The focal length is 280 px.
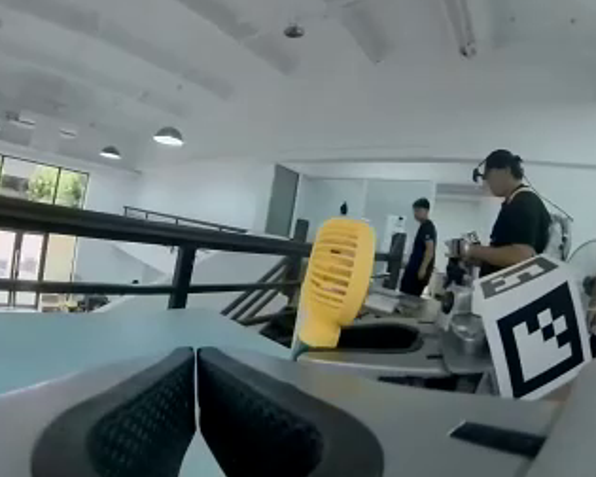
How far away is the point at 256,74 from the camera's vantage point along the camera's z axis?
14.890 feet

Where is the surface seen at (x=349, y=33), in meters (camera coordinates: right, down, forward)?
(0.763, -2.363, 3.062)

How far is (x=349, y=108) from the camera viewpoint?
4181 mm

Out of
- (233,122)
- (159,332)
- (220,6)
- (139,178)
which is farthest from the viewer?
(139,178)

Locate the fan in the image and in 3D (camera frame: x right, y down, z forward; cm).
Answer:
(337, 282), at (2.8, 3.1, 20.9)

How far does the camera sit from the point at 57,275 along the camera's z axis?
207.76 inches

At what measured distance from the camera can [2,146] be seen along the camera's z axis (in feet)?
11.801

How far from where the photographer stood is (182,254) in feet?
3.117

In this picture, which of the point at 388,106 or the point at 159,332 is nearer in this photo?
the point at 159,332

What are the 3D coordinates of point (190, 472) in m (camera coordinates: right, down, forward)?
(-0.105, 0.291, 0.287)

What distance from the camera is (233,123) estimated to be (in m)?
5.151

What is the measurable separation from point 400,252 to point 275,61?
3.233m

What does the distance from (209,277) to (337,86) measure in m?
3.439

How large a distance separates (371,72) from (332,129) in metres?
1.023

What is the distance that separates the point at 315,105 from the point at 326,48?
927 mm

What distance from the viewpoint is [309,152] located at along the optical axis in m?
4.540

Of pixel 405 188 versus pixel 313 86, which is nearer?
pixel 313 86

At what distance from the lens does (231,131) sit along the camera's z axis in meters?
5.174
